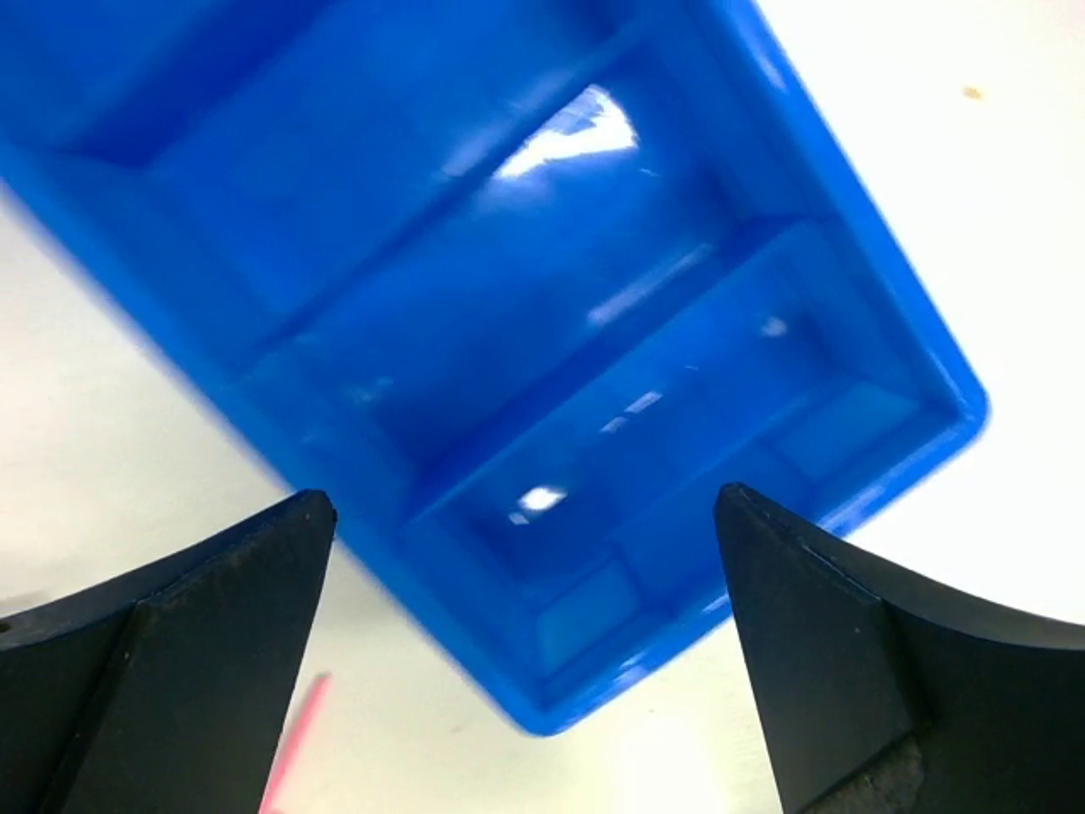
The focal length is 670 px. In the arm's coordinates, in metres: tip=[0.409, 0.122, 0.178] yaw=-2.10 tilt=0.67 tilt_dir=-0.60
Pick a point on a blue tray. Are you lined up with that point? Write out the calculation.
Blue tray: pixel (526, 272)
Where the gripper would land if lowered vertically: (516, 390)
Offset right in the image ≈ 0.005 m
Offset up in the image ≈ 0.049 m
Image right, in the arm's axes = (cos(yaw), sin(yaw)) = (cos(-2.10), sin(-2.10)) = (-0.505, -0.863)
Image up, in the arm's axes = (-sin(yaw), cos(yaw)) = (0.863, -0.505)
Move = offset right × image right + offset up × image up = 0.005 × (-0.505, -0.863) + 0.049 × (0.863, -0.505) = (0.040, -0.029) m
Target = tip + move = (0.409, 0.122) + (0.040, -0.029) = (0.449, 0.093) m
Length of the move = √(0.040² + (-0.029)²) = 0.049 m
Lined up (within 0.02 m)? 0.049 ≥ 0.02, so no
